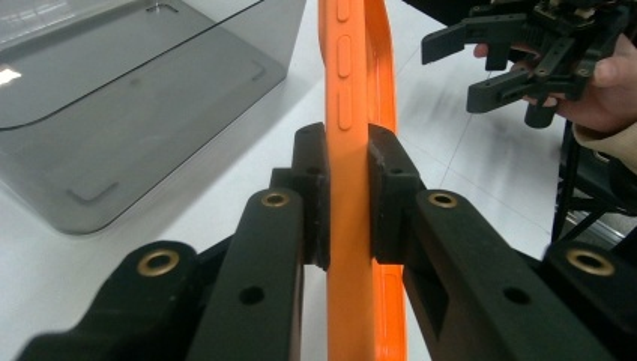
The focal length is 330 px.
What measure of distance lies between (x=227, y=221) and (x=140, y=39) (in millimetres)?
192

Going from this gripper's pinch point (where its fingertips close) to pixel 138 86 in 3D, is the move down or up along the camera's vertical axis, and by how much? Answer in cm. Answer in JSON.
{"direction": "up", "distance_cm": 3.9}

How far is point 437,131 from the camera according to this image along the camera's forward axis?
32.6cm

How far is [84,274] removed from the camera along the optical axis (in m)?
0.18

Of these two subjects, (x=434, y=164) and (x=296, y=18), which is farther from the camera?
(x=434, y=164)

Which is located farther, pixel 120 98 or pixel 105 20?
pixel 105 20

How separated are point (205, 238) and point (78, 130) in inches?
3.88

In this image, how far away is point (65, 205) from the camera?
0.528 ft

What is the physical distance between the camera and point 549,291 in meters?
0.05

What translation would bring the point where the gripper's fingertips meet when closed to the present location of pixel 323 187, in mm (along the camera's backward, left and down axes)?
(23, 3, 6)

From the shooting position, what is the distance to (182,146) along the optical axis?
219mm

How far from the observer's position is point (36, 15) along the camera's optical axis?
269 mm

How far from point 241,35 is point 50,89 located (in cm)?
15.5

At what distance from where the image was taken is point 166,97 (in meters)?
0.17

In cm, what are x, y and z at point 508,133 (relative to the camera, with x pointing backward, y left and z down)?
(-35.7, -21.0, -5.2)

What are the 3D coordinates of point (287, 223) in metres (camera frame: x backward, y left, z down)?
(-0.070, 0.007, 0.009)

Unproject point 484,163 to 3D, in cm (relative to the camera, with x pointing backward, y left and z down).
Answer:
(-32.0, -16.4, -1.7)

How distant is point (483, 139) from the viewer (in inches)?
13.36

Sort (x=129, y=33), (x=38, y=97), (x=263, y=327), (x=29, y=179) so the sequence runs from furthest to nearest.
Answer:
1. (x=129, y=33)
2. (x=38, y=97)
3. (x=29, y=179)
4. (x=263, y=327)

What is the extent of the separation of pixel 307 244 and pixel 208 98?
157mm

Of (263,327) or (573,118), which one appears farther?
(573,118)

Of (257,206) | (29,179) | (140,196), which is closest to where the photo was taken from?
(257,206)

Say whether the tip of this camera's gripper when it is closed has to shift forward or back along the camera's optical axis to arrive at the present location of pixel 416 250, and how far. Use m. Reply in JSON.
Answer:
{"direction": "back", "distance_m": 0.029}

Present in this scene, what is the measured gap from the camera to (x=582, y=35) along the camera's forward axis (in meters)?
0.23

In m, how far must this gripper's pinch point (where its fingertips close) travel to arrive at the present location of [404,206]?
0.03

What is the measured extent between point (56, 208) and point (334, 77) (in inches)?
6.09

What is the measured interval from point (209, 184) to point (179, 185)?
20 millimetres
